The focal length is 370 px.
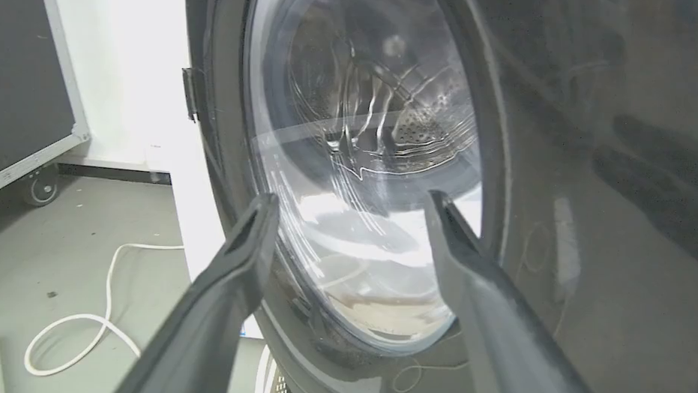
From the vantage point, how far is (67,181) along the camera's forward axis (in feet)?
3.885

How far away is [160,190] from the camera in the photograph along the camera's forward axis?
1144 mm

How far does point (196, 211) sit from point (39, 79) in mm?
789

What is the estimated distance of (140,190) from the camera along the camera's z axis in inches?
45.30

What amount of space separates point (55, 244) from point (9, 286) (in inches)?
5.78

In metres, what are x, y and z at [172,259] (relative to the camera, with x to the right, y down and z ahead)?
(-0.413, 0.149, 0.876)

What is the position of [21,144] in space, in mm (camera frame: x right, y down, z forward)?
(-831, -132, 922)

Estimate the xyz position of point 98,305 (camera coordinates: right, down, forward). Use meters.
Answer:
(-0.505, 0.220, 0.751)

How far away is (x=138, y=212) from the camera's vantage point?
1041mm

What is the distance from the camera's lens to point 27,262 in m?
0.859

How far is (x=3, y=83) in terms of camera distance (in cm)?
85.0

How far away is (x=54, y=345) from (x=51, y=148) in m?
0.598

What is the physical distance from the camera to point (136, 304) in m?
0.759

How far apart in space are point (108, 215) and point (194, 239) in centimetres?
63.6

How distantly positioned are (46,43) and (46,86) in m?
0.111

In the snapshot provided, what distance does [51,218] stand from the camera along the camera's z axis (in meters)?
1.010

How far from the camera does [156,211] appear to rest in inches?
41.26
